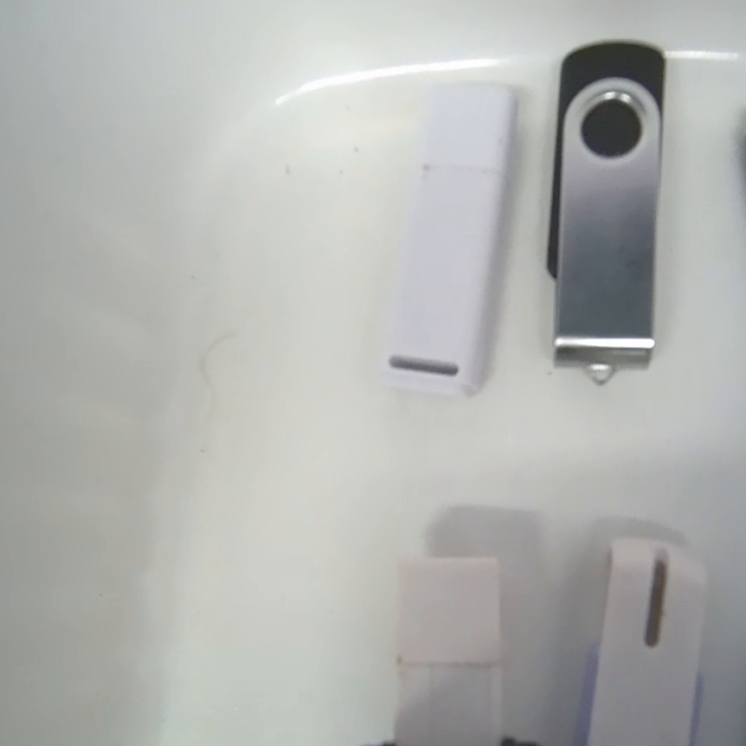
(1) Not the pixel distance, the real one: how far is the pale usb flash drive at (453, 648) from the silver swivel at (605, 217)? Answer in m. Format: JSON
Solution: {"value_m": 0.076}
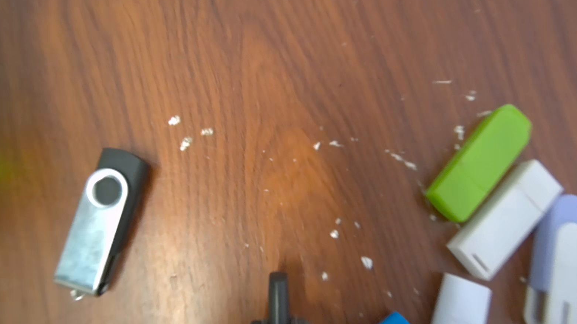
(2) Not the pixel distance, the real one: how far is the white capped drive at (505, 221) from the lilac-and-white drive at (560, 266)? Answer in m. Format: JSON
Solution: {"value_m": 0.029}
